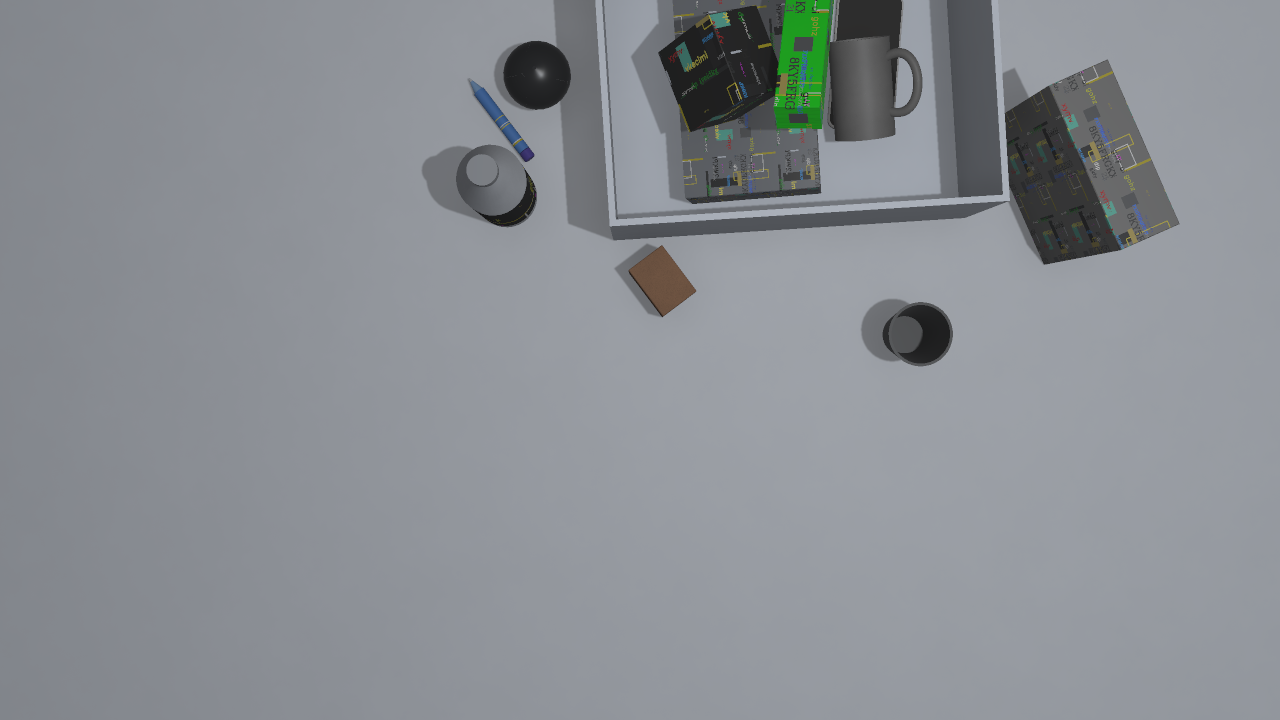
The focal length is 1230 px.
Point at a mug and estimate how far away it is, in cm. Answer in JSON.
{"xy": [867, 88], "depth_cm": 131.0}
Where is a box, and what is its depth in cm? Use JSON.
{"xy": [721, 67], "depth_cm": 121.4}
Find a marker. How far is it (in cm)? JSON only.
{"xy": [502, 122], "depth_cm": 137.9}
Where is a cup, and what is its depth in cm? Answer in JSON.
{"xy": [919, 334], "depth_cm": 139.2}
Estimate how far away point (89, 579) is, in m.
1.40
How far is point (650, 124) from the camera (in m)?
1.39
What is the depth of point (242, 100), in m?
1.39
